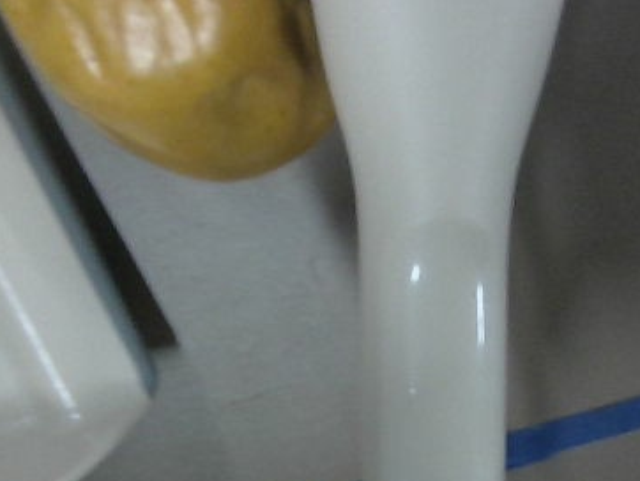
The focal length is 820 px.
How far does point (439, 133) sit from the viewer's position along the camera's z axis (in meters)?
0.119

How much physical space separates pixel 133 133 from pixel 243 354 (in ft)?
0.250

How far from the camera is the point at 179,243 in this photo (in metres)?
0.197

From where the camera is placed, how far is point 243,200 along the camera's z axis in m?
0.192

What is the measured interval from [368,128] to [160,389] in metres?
0.114

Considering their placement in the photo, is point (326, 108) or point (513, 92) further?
point (326, 108)

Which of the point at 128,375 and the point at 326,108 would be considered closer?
the point at 326,108

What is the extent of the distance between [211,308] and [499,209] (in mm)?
96

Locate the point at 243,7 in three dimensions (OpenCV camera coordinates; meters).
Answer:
(-0.012, -0.037, 0.132)

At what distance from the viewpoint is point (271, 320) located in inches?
7.96

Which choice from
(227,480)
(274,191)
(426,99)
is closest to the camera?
(426,99)

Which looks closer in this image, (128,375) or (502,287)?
(502,287)

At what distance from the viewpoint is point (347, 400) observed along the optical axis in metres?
0.209

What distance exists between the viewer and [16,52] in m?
0.184

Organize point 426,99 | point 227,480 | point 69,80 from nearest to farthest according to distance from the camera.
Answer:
point 426,99 → point 69,80 → point 227,480

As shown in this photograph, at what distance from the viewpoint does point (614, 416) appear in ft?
0.677

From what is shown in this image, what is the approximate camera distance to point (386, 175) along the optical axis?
0.124 meters

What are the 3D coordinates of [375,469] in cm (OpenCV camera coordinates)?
(0.9, 3.7, 13.1)

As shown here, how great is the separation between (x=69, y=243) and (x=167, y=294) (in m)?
0.025

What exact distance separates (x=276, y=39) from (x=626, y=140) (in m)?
0.090

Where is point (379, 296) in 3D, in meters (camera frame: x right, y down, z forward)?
(0.009, 0.009, 0.128)

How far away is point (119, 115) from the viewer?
144 millimetres

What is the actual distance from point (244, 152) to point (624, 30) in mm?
88
